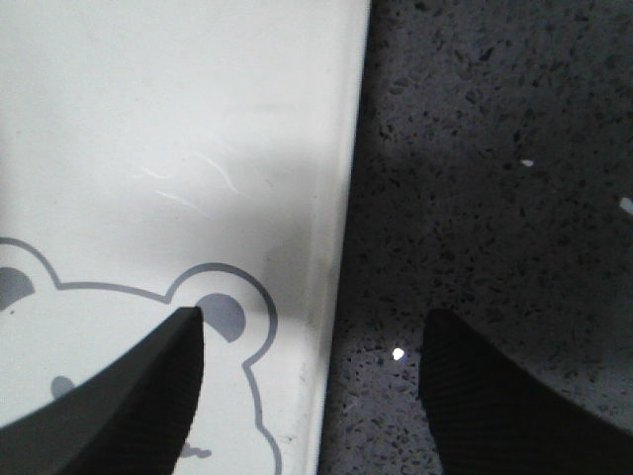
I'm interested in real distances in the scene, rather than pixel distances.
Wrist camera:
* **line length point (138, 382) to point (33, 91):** 11 cm
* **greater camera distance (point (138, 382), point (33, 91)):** Point (33, 91)
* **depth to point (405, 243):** 14 cm
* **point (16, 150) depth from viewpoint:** 15 cm
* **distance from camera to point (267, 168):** 14 cm
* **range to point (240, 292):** 15 cm
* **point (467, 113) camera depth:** 13 cm
